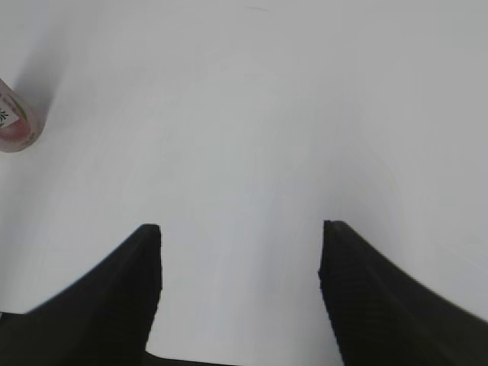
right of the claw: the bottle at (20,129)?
nope
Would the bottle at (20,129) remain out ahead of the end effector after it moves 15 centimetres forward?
yep
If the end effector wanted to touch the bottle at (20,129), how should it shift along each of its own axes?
left by 25.1 centimetres, down by 6.6 centimetres, forward by 32.6 centimetres
